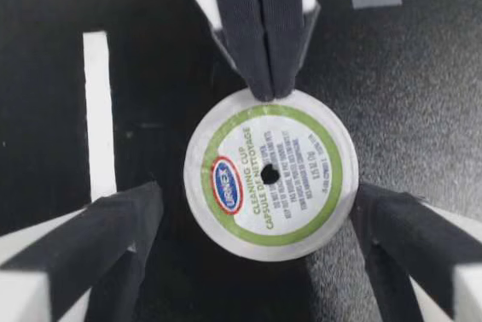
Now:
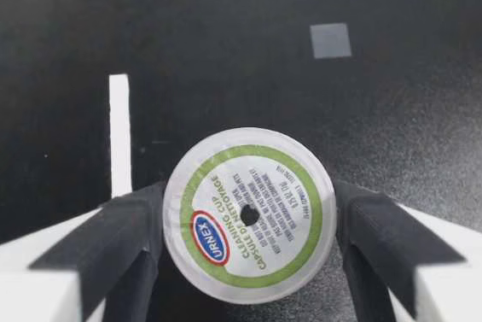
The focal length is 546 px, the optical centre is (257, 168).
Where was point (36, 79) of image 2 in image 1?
out of view
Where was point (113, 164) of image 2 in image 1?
[91, 154]
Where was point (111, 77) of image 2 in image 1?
[85, 36]
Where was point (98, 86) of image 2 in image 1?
[69, 49]
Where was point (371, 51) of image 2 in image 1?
out of view
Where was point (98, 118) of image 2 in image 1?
[70, 92]
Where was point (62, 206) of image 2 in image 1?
[29, 209]
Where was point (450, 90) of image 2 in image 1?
out of view
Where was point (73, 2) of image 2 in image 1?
out of view
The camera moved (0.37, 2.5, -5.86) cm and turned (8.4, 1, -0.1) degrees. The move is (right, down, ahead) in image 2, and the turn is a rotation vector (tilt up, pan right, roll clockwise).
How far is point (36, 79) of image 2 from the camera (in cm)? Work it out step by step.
Match in image 1: out of view, so can't triangulate
Estimated depth ≈ 25.9 cm
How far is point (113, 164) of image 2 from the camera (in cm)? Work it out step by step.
Match in image 1: (91, 154)
Lens distortion: small
Corrected for the turn = (91, 154) rotated by (-8.4, -1, 0.1) degrees = (79, 234)
Shift in y = 234 - 164 = 70 px
Pixels from centre = 234 - 168 = 66 px
Depth = (focal length · move down - pixels from centre · move ahead) / shift = (546 · 2.5 - 66 · (-5.86)) / 70 = (1365 - (-386.76)) / 70 = 1751.76 / 70 = 25.0 cm
